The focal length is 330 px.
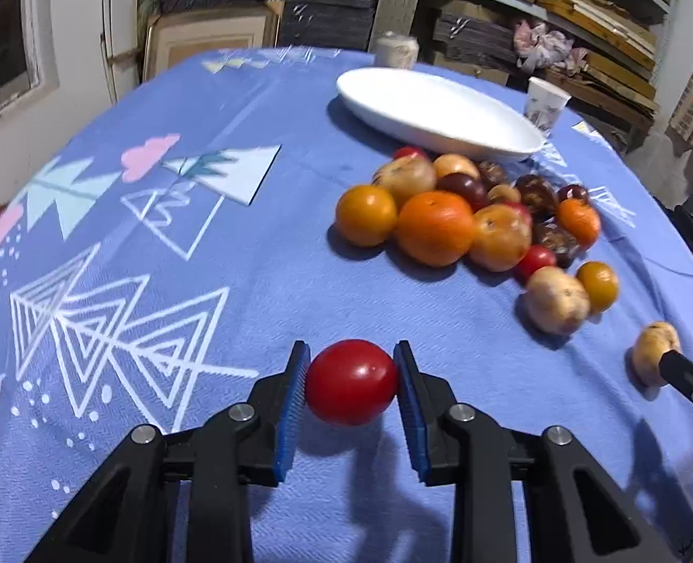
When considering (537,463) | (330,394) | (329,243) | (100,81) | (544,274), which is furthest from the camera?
(100,81)

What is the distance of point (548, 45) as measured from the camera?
3.014 feet

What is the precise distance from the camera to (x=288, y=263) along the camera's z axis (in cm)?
19.1

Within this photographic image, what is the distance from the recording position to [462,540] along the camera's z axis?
4.0 cm

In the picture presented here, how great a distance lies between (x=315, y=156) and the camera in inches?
10.78

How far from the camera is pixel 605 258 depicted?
0.236 meters

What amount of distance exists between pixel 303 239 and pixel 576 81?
153.4 centimetres

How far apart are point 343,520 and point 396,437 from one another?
44 mm

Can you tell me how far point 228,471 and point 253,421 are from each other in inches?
0.71

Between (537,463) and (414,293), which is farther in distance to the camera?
(414,293)

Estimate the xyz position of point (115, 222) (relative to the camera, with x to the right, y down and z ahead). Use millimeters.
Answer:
(-171, -42, 196)

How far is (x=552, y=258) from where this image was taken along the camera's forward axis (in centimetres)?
19.0

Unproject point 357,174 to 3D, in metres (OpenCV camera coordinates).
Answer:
(0.009, -0.088, 0.260)

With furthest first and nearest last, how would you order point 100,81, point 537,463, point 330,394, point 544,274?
point 100,81, point 544,274, point 330,394, point 537,463

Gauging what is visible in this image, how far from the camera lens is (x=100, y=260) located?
0.172 meters

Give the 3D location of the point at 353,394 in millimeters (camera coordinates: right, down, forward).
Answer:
(2, 36, 99)

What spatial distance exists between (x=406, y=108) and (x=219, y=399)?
381 millimetres

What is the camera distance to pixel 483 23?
38.73 inches

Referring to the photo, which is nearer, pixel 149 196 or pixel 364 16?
pixel 149 196

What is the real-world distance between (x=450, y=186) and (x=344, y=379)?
6.45 inches

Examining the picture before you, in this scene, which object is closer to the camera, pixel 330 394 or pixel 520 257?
pixel 330 394

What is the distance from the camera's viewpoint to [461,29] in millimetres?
1018

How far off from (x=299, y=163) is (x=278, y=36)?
1324 mm
